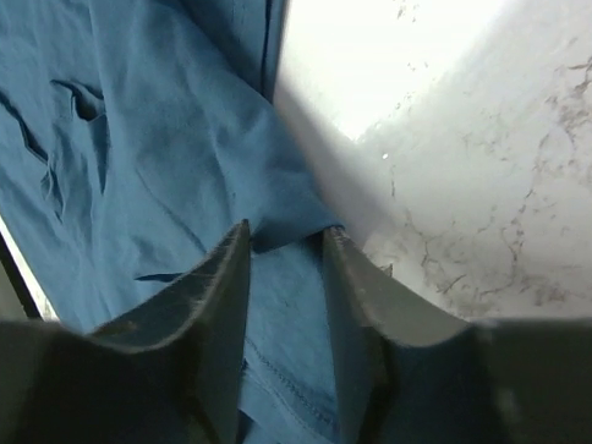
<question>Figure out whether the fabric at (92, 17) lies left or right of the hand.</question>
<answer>left</answer>
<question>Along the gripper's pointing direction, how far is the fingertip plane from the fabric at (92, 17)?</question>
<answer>7.9 cm</answer>
